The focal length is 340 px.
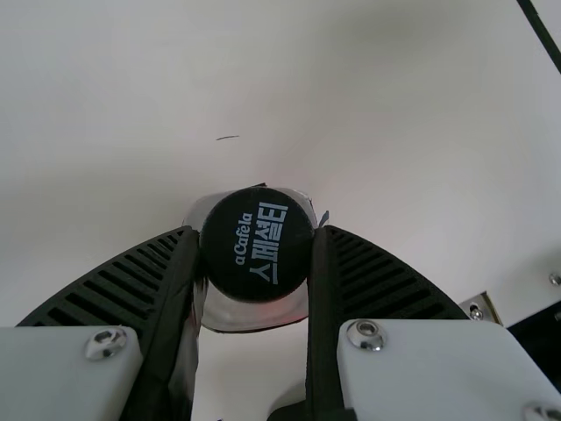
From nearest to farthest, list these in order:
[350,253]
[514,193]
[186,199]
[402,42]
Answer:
[350,253], [186,199], [514,193], [402,42]

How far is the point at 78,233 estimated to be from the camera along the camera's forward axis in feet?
1.023

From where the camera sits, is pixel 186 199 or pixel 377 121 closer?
pixel 186 199

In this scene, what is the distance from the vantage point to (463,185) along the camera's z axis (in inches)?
14.23

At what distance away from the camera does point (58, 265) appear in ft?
0.998

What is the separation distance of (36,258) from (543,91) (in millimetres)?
566

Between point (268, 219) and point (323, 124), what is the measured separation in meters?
0.260

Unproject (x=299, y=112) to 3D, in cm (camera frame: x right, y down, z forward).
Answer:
(2.0, -9.7, 36.1)

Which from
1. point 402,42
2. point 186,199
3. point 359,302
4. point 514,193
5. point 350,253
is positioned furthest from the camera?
point 402,42

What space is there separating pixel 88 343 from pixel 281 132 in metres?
0.309

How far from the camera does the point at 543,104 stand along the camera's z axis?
15.54 inches

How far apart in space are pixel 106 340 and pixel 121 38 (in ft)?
1.252

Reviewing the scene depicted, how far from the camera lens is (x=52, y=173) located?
321mm

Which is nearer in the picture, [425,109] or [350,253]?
[350,253]

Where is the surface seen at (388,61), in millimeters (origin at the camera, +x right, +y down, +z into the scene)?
(123, -163, 386)

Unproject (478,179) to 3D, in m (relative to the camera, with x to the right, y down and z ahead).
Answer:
(0.212, -0.028, 0.365)

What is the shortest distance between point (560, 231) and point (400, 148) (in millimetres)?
193

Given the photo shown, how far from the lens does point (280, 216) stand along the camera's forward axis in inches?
4.85

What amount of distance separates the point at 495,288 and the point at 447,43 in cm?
28.2

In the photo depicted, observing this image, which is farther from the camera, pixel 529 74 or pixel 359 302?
pixel 529 74

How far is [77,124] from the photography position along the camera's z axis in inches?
13.16

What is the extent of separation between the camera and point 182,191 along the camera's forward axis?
0.330 metres

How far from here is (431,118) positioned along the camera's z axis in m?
0.375
